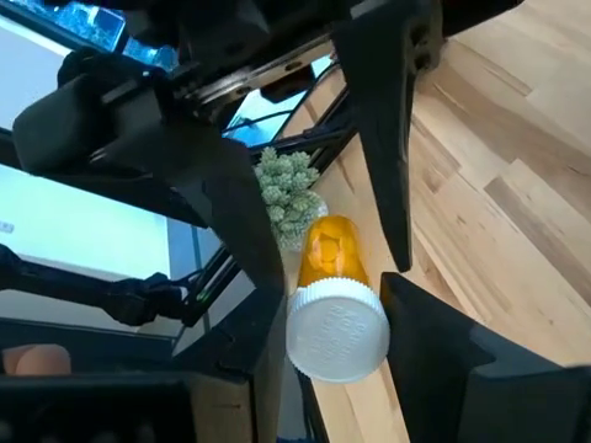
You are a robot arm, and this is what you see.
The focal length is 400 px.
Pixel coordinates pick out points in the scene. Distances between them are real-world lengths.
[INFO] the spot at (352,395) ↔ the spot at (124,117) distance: 0.412 m.
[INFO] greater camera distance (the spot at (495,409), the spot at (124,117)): The spot at (124,117).
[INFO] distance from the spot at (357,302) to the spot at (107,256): 3.182 m.
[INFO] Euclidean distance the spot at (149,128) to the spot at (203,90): 0.025 m.
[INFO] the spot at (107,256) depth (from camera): 2.940 m.
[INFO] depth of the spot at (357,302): 0.092 m.
